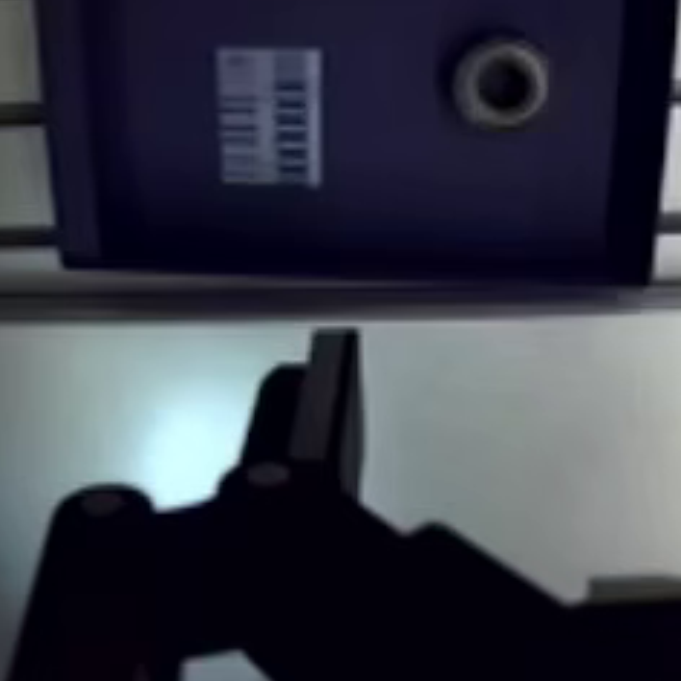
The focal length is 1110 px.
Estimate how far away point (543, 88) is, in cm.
36.9
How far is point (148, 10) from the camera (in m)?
0.368
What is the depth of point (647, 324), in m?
0.410
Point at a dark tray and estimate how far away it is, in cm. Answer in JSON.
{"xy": [160, 18], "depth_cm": 36.9}
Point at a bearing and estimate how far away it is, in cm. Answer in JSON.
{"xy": [500, 79], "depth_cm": 37.6}
